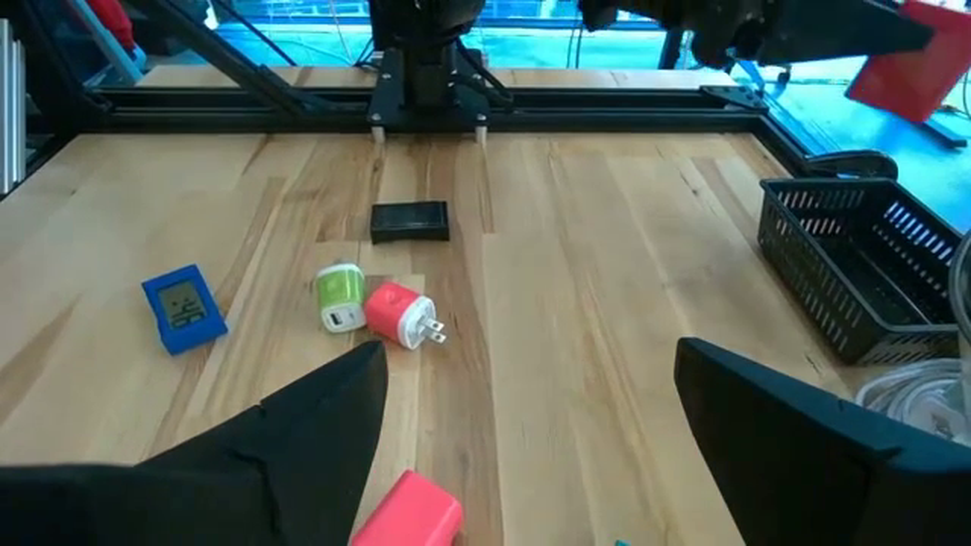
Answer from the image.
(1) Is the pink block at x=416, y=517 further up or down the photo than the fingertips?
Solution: In the photo, the pink block at x=416, y=517 appears further down.
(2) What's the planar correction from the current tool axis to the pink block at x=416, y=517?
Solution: 4.4 cm to the left and 11.4 cm down, roughly.
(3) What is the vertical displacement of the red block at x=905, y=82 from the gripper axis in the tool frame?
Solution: Go 6.0 cm up.
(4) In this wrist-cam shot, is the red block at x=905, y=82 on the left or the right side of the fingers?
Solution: Easy: right.
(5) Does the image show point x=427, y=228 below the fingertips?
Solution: No.
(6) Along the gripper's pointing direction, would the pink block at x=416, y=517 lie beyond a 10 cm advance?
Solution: No
